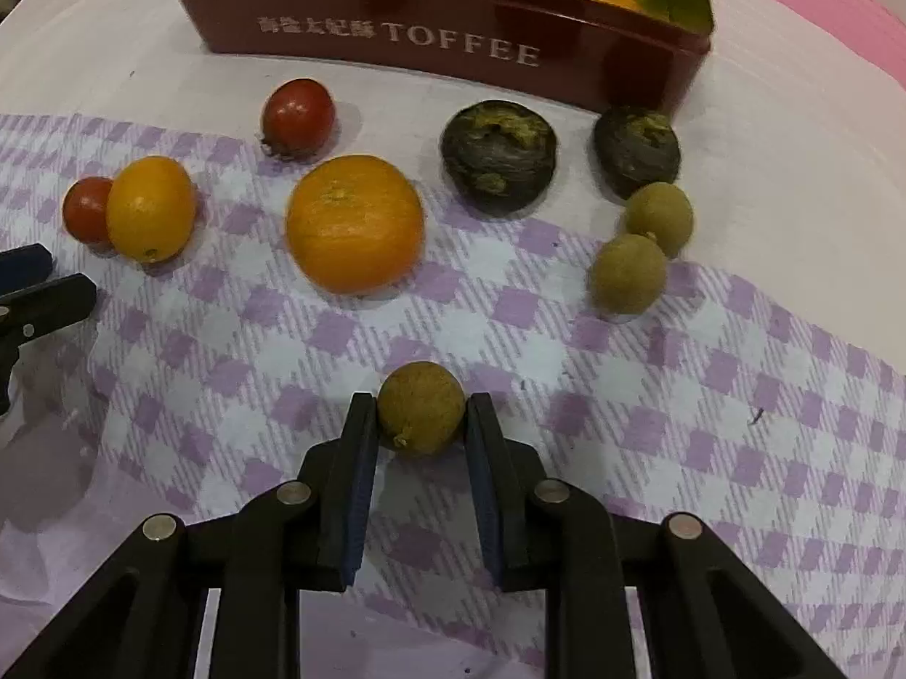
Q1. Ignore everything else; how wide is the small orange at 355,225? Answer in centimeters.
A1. Best guess: 3.9 cm.

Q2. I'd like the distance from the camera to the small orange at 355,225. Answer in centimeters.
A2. Its depth is about 11.8 cm.

